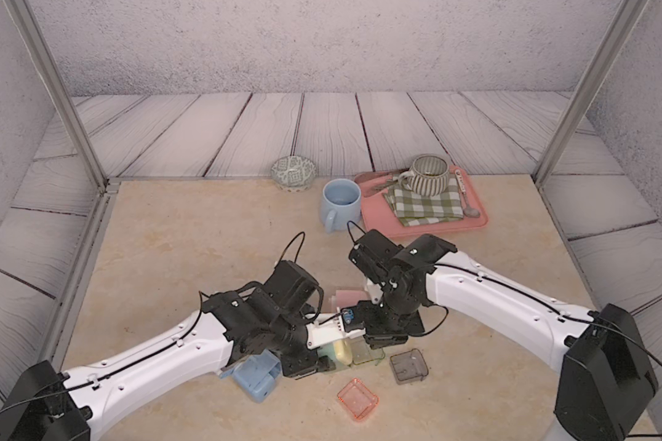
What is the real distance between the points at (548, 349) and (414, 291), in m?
0.179
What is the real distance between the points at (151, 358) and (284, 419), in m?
0.433
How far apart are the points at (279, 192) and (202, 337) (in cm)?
68.8
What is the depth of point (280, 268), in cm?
63.6
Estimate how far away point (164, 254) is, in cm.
108.5
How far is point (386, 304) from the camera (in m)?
0.716
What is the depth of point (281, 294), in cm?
61.9
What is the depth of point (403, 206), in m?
1.153
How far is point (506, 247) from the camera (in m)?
1.098
